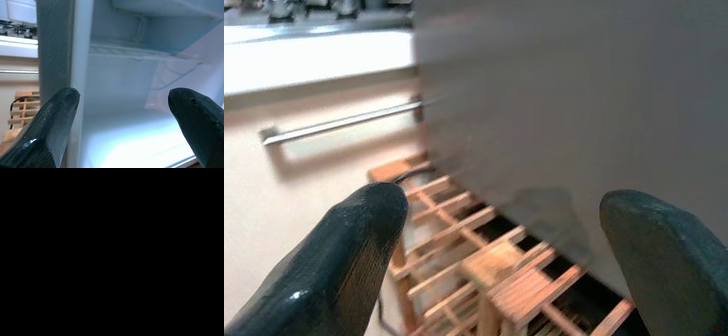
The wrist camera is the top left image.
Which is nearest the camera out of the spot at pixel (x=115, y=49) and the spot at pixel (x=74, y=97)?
the spot at pixel (x=74, y=97)

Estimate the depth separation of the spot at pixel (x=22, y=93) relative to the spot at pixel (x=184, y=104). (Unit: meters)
about 0.406 m

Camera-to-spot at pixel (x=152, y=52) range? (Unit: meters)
about 0.378 m

